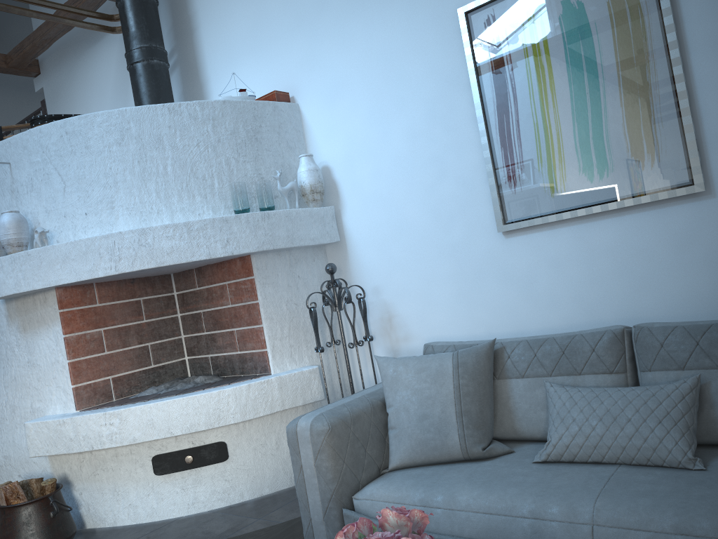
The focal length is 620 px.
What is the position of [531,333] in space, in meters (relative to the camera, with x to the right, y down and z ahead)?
(0.89, 0.33, 3.20)

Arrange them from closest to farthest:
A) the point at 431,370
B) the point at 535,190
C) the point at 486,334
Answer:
the point at 431,370, the point at 535,190, the point at 486,334

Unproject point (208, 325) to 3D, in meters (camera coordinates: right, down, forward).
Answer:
(-0.95, 0.35, 3.94)

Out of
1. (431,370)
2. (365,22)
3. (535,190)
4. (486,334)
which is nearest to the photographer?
(431,370)

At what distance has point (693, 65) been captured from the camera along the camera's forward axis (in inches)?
104

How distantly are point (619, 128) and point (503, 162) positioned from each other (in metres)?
0.58

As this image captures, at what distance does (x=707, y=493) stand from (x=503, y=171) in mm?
1822

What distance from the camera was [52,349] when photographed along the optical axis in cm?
358

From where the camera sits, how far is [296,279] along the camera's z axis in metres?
3.80

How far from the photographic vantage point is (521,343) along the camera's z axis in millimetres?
2592

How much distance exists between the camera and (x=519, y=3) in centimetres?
304

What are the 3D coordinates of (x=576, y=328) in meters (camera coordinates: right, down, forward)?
(1.07, 0.29, 3.06)

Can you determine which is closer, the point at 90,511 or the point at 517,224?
the point at 517,224

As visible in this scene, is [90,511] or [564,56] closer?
[564,56]

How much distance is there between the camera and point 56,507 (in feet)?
10.5

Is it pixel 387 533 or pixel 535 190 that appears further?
pixel 535 190

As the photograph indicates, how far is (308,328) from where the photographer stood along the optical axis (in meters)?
3.82

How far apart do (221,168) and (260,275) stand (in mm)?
665

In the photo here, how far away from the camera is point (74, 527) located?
3.32 m

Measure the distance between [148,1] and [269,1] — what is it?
0.90m

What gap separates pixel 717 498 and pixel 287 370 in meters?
2.42

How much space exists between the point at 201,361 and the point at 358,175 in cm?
156

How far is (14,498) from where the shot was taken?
3148 millimetres
